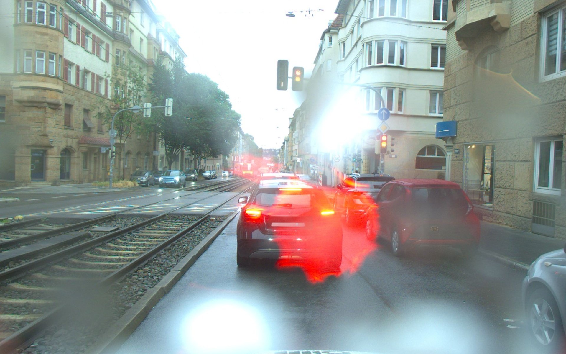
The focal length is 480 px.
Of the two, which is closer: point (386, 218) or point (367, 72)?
point (386, 218)

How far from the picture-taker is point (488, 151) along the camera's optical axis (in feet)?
54.8

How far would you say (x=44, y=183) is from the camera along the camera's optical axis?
34.7 metres

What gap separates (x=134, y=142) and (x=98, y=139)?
12.7 metres

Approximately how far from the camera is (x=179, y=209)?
18.4 m

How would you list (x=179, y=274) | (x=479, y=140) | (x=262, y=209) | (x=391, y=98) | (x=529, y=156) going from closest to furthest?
(x=179, y=274) → (x=262, y=209) → (x=529, y=156) → (x=479, y=140) → (x=391, y=98)

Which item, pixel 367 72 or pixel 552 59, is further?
pixel 367 72

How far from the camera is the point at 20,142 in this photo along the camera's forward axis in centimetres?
3010

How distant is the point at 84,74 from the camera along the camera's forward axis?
1577 inches

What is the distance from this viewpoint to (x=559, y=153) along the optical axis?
1195cm

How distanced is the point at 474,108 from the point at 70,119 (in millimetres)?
32166

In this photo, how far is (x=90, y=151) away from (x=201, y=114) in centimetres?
1819

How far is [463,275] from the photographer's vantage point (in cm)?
841

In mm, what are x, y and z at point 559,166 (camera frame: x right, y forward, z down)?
(6922, 12113, -191)

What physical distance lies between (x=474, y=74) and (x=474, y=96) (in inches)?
29.3

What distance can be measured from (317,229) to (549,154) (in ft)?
28.6

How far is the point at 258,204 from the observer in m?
7.61

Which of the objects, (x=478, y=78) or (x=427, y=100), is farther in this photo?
(x=427, y=100)

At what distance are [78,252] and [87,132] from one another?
34989mm

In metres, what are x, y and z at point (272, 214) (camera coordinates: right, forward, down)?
(-0.24, 7.55, 0.61)

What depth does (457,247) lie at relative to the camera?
897 centimetres

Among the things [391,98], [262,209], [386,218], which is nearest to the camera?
[262,209]

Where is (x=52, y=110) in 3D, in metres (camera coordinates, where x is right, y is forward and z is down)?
(-17.05, 34.55, -4.42)
